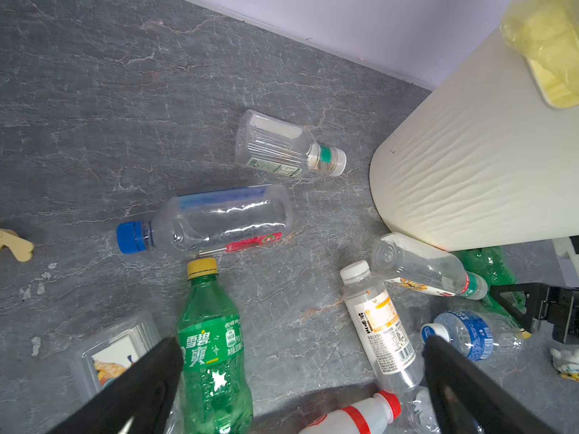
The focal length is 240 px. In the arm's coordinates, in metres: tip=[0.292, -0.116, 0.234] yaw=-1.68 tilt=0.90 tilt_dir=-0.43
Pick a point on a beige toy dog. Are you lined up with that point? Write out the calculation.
Beige toy dog: pixel (21, 247)
Where the gripper would land if lowered vertically: (231, 331)
Gap right in the picture ~ -0.195 m
Gap up in the picture ~ 0.071 m
Picture right, in the arm's axes = (cos(yaw), sin(yaw)) = (cos(-1.68), sin(-1.68)) = (-0.109, -0.994)
Picture up, in the arm's axes = (-sin(yaw), cos(yaw)) = (0.994, -0.109)
Move = gap right * picture right + gap up * picture up = -0.195 * (-0.109, -0.994) + 0.071 * (0.994, -0.109) = (0.092, 0.186) m
New position = tip + move = (0.292, -0.116) + (0.092, 0.186) = (0.384, 0.070) m
Distance to move = sqrt(0.092**2 + 0.186**2) = 0.208 m
Lined up (within 0.02 m)? 0.208 >= 0.02, so no
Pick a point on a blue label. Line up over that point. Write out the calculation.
Blue label: pixel (479, 332)
Where the gripper would land if lowered vertically: (231, 331)
Gap right in the picture ~ 0.342 m
Gap up in the picture ~ -0.011 m
Picture right, in the arm's axes = (cos(yaw), sin(yaw)) = (cos(-1.68), sin(-1.68)) = (-0.109, -0.994)
Picture up, in the arm's axes = (-sin(yaw), cos(yaw)) = (0.994, -0.109)
Move = gap right * picture right + gap up * picture up = 0.342 * (-0.109, -0.994) + (-0.011) * (0.994, -0.109) = (-0.048, -0.339) m
New position = tip + move = (0.292, -0.116) + (-0.048, -0.339) = (0.244, -0.455) m
Distance to move = sqrt((-0.048)**2 + (-0.339)**2) = 0.342 m
Already lined up (within 0.02 m)? 0.342 >= 0.02, so no
